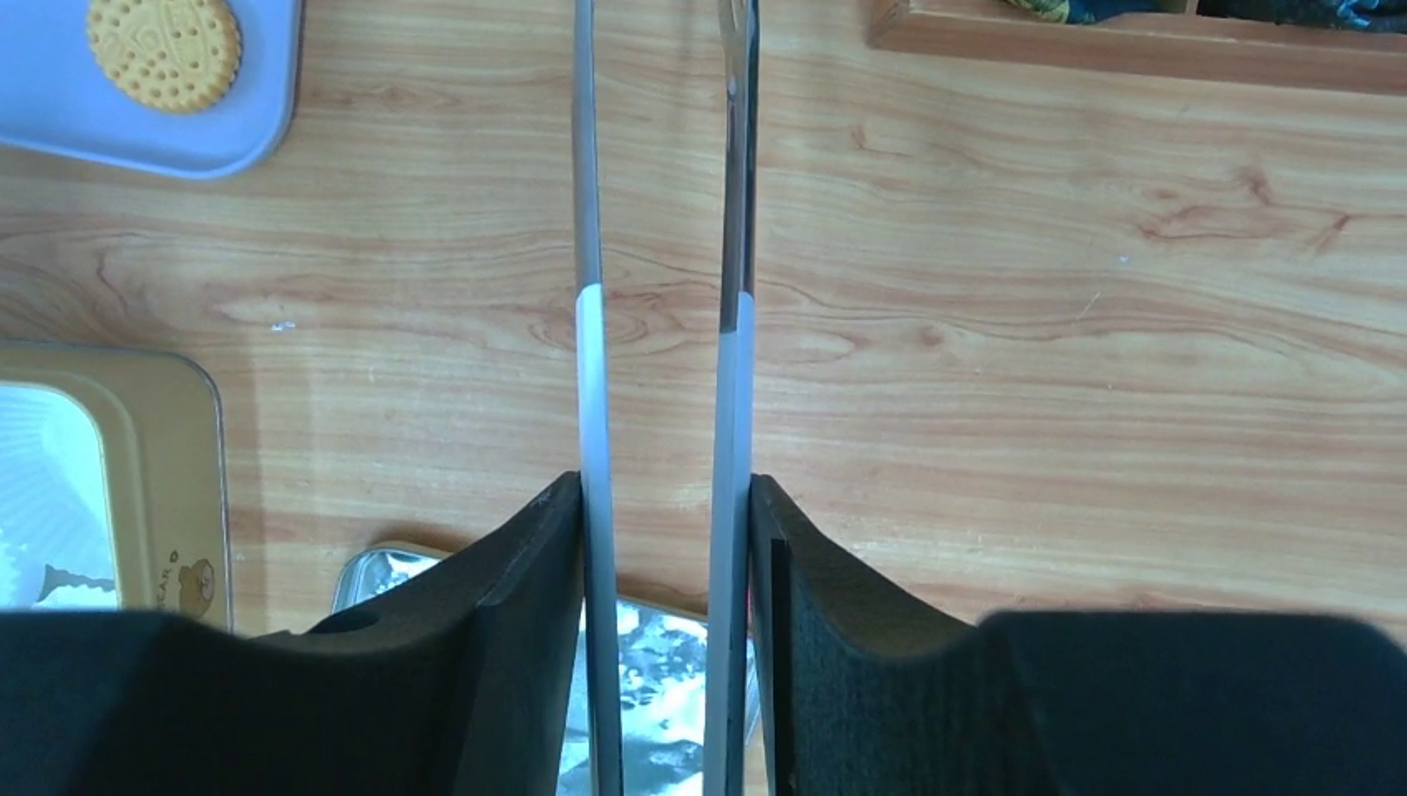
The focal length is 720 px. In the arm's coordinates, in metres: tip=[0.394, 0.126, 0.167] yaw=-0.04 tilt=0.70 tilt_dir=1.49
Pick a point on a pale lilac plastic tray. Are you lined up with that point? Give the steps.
Pale lilac plastic tray: at (70, 116)
Where the gripper would land if lowered vertically: (674, 384)
Offset right in the picture ≈ -0.219 m
Offset up in the picture ≈ 0.102 m
Picture right, in the arm's axes = (cos(yaw), sin(yaw)) = (cos(-0.04), sin(-0.04)) = (0.999, -0.040)
Picture up, in the arm's axes = (-sin(yaw), cos(yaw)) = (0.040, 0.999)
Move = offset right × picture right + offset up × picture up = -0.219 × (0.999, -0.040) + 0.102 × (0.040, 0.999) = (-0.215, 0.111) m
Goal = tip + move = (0.394, 0.126) + (-0.215, 0.111) = (0.179, 0.237) m
Length of the move = √((-0.215)² + 0.111²) = 0.242 m
Lined up (within 0.02 m)? 0.242 ≥ 0.02, so no
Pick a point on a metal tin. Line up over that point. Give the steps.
Metal tin: at (115, 538)
Where the gripper would land if lowered vertically: (674, 384)
Offset right in the picture ≈ -0.186 m
Offset up in the picture ≈ -0.041 m
Picture right, in the arm's axes = (cos(yaw), sin(yaw)) = (cos(-0.04), sin(-0.04)) = (0.999, -0.040)
Picture up, in the arm's axes = (-sin(yaw), cos(yaw)) = (0.040, 0.999)
Move = offset right × picture right + offset up × picture up = -0.186 × (0.999, -0.040) + (-0.041) × (0.040, 0.999) = (-0.187, -0.034) m
Goal = tip + move = (0.394, 0.126) + (-0.187, -0.034) = (0.207, 0.092) m
Length of the move = √((-0.187)² + (-0.034)²) = 0.190 m
Lined up to begin with (within 0.02 m)? 0.190 ≥ 0.02, so no
